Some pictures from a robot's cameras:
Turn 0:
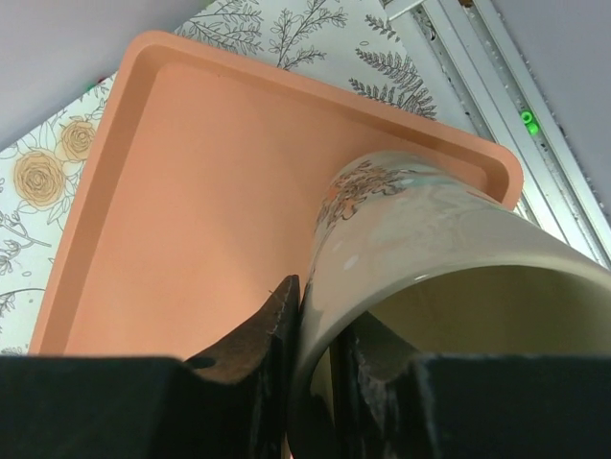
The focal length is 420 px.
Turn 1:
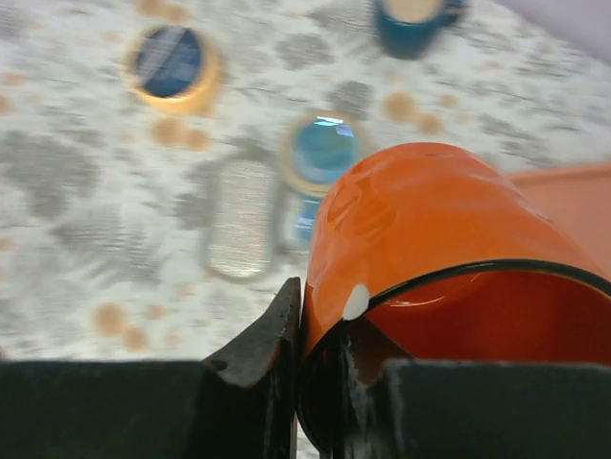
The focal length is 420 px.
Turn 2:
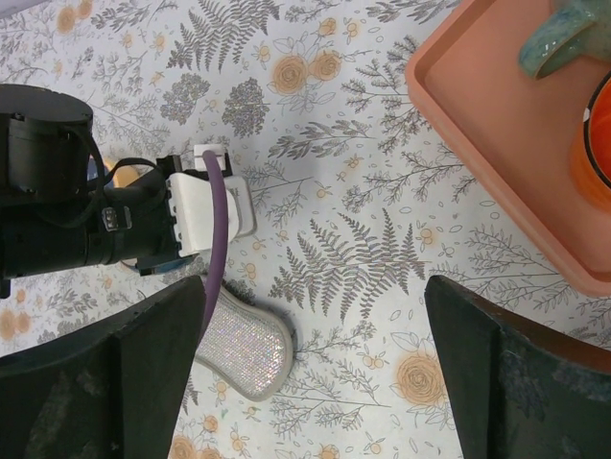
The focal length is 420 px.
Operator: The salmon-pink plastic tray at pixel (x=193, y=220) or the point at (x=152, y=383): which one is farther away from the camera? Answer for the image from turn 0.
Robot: the salmon-pink plastic tray at pixel (x=193, y=220)
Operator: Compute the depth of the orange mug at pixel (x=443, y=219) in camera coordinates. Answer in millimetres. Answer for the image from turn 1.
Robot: 102mm
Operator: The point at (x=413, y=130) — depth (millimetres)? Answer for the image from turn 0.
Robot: 215mm
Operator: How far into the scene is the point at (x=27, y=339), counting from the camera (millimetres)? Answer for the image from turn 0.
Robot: 301mm
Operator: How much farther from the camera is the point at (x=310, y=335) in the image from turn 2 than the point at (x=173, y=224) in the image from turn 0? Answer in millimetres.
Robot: 138mm
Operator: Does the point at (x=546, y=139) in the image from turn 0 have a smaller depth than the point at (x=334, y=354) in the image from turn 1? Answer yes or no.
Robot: no
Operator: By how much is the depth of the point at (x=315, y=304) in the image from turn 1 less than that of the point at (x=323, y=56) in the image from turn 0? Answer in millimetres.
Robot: 141mm
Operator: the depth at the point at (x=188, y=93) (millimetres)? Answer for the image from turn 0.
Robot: 251mm
